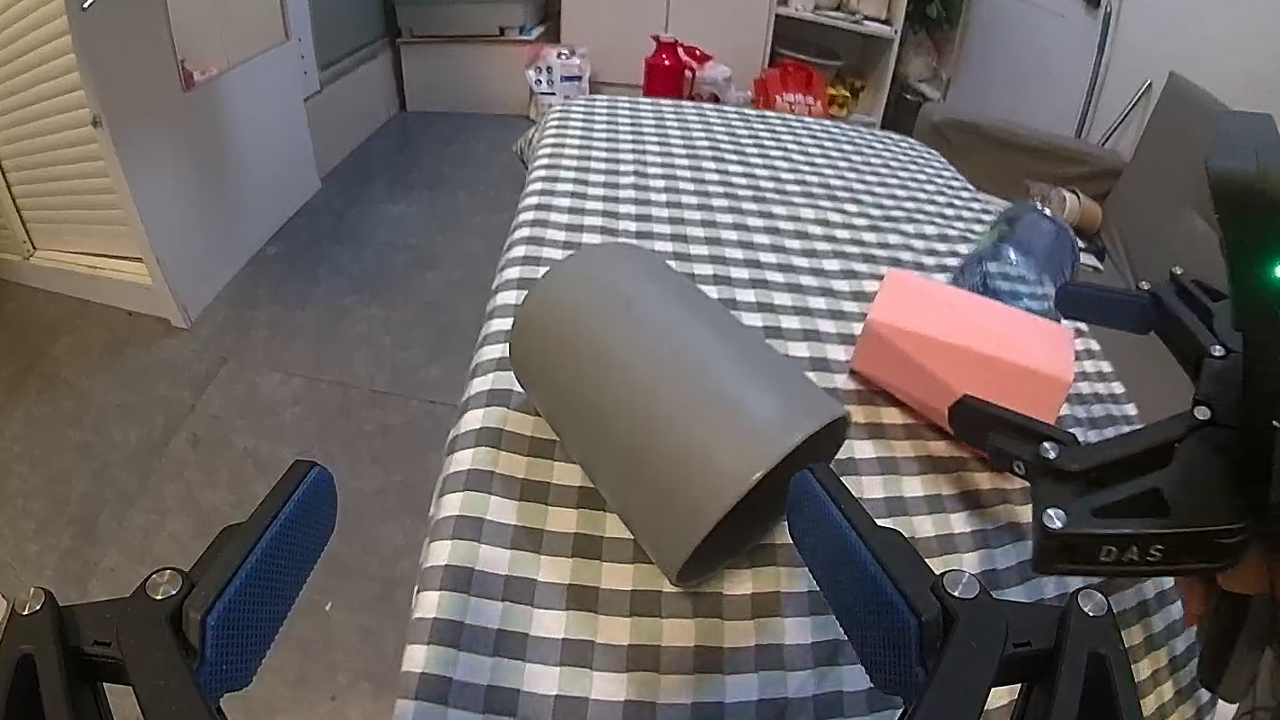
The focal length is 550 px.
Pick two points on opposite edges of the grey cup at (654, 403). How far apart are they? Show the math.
Actual size ~ 6.5 cm
Edge pixels: (587, 476), (735, 318)
Size in the image = sqrt((735 - 587)**2 + (476 - 318)**2) = 216 px
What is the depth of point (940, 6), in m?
1.395
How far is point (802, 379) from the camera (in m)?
0.142
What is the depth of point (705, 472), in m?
0.127
